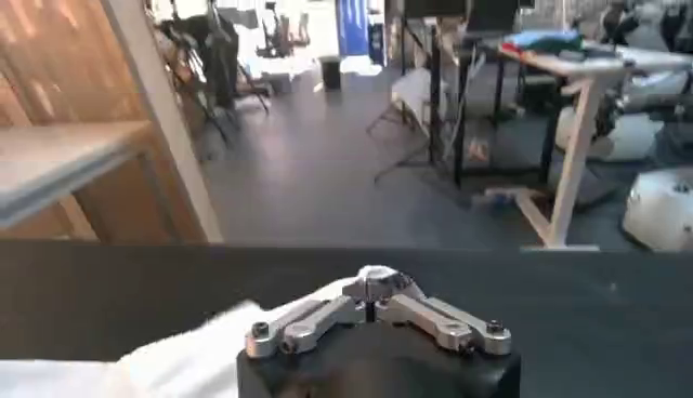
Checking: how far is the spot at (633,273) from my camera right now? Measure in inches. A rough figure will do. Approximately 13 inches
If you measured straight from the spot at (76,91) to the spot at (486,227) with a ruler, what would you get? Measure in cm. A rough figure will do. Approximately 175 centimetres
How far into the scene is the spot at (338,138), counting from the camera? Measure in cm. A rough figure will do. Approximately 315 centimetres
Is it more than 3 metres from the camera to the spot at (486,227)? Nope
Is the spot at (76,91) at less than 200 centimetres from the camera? Yep
